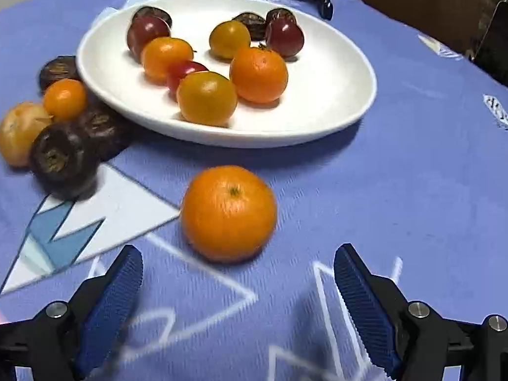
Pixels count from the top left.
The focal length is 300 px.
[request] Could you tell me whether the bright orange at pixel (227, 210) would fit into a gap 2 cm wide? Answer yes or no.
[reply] no
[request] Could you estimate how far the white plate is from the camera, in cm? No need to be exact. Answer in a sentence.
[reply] I'd estimate 25 cm.
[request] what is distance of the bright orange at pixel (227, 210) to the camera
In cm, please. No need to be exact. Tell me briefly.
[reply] Somewhere near 13 cm.
